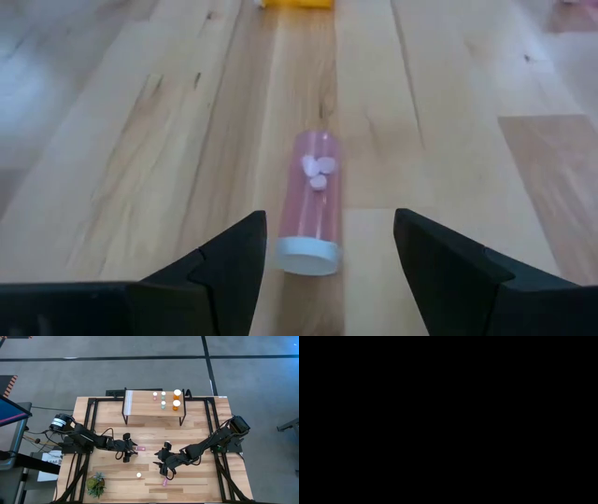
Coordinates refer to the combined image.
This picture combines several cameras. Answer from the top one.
The distance from the fingertips to the pink medicine bottle at 313,199 is 3 centimeters.
